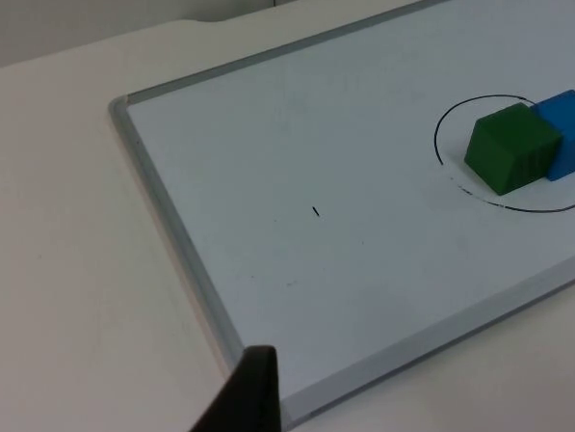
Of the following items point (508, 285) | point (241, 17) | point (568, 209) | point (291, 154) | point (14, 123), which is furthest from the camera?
point (241, 17)

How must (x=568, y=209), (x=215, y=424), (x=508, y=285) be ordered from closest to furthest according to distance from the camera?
(x=215, y=424), (x=508, y=285), (x=568, y=209)

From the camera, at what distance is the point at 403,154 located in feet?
1.802

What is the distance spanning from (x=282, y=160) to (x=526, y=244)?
224 mm

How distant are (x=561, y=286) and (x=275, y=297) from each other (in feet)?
0.713

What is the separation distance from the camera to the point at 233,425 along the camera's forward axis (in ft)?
0.284

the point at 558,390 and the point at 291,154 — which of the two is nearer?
the point at 558,390

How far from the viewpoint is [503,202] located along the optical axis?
0.505m

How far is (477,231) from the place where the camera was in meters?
0.485

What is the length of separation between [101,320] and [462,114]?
38.4 centimetres

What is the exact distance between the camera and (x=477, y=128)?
0.502 meters

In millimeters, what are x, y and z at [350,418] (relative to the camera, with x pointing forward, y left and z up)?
(390, -41, -134)

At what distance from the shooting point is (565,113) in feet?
1.634

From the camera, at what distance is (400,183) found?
0.525 meters

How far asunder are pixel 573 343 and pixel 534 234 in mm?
97

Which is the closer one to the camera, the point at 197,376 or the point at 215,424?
the point at 215,424

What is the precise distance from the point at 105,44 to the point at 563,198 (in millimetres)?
525

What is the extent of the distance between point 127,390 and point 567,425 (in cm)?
29.3

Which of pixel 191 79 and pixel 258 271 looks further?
pixel 191 79

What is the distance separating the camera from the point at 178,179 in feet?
1.781

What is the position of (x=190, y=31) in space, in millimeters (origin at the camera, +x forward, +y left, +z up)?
(717, 117, 221)

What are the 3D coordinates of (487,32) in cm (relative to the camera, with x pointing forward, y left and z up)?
(67.6, -22.7, 20.8)

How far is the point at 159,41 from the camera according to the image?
0.703m
